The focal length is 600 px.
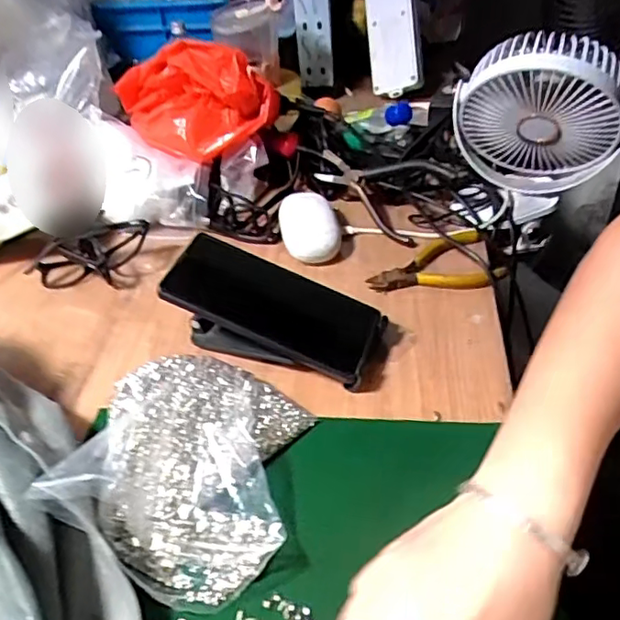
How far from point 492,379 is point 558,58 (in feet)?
0.935

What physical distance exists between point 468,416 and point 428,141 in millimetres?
366

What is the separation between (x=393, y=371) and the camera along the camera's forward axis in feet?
1.536

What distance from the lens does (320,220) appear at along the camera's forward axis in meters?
0.590

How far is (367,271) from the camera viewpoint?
1.825 feet

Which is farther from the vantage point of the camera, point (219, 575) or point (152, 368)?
point (152, 368)

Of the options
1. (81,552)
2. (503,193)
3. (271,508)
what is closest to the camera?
(81,552)

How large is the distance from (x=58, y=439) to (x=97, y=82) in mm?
455

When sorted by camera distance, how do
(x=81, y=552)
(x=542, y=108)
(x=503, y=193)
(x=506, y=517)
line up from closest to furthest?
1. (x=506, y=517)
2. (x=81, y=552)
3. (x=542, y=108)
4. (x=503, y=193)

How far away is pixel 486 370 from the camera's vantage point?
457 mm

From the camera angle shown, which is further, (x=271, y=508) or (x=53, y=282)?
(x=53, y=282)

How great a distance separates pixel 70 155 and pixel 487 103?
0.412 m

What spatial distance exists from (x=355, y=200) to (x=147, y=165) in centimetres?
22.5

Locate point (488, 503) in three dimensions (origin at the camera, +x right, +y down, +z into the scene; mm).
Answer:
(79, 86, 265)

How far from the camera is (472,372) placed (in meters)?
0.459

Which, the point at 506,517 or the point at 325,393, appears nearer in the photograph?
the point at 506,517

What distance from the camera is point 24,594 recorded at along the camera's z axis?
0.292m

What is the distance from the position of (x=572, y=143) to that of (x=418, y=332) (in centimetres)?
25.8

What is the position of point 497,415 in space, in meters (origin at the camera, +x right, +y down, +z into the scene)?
(0.133, 0.075, 0.424)

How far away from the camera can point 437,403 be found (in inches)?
17.37

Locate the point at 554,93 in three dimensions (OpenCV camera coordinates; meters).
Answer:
(0.218, -0.193, 0.531)

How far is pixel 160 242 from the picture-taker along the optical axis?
0.636 m

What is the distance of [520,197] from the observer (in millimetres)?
620
